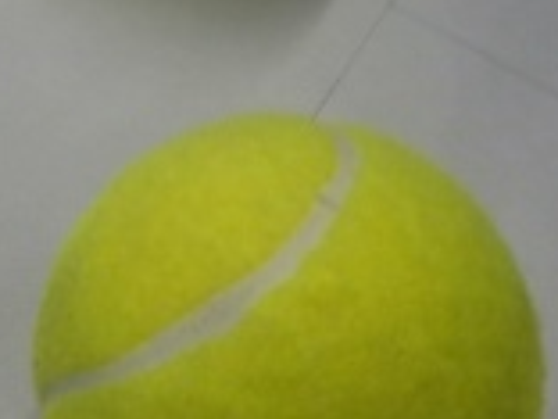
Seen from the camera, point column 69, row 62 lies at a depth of 16.3 cm.
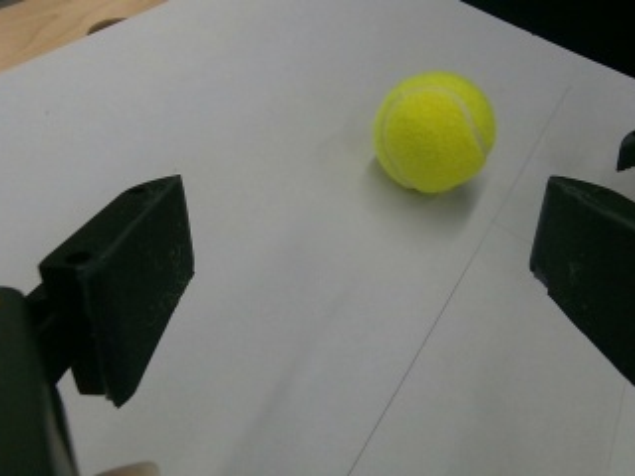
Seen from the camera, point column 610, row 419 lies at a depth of 19.2 cm.
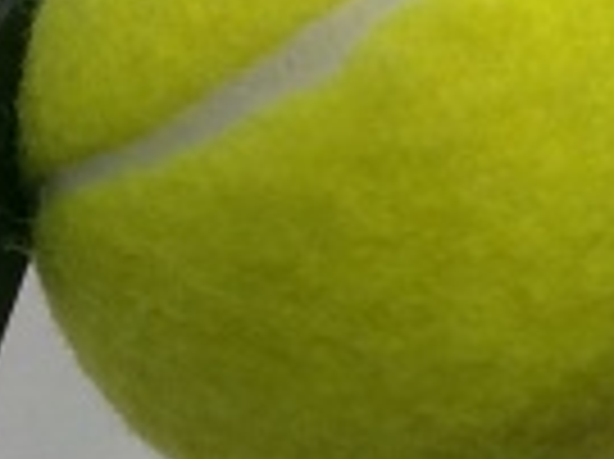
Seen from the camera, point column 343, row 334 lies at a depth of 7.7 cm.
